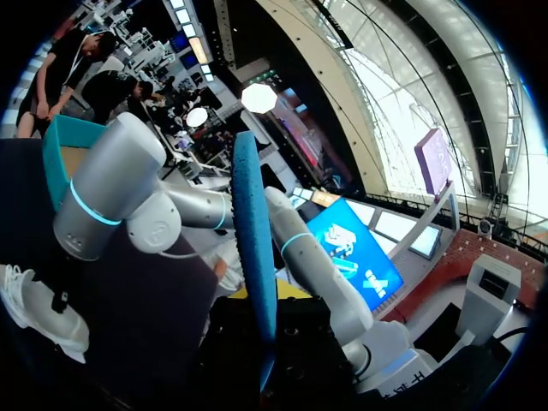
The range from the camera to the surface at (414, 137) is 3.14 metres.
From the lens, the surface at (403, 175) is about 4.04 metres away.
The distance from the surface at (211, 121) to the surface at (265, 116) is 1.93 metres.
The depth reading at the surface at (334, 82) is 4.16 metres.
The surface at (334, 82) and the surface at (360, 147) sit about 2.22 metres from each other.
